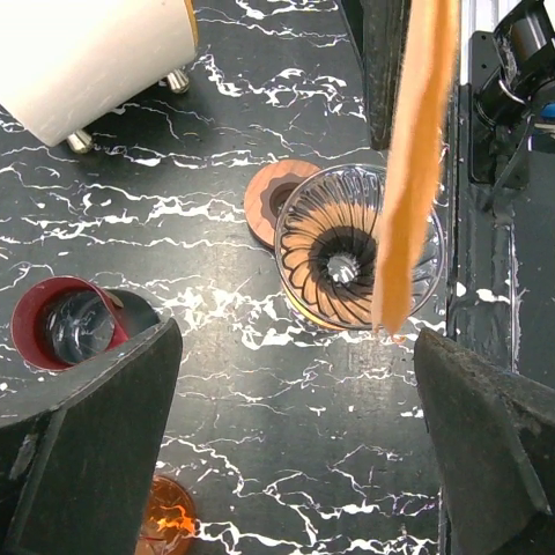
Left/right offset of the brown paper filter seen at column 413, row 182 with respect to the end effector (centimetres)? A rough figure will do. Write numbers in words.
Right two centimetres
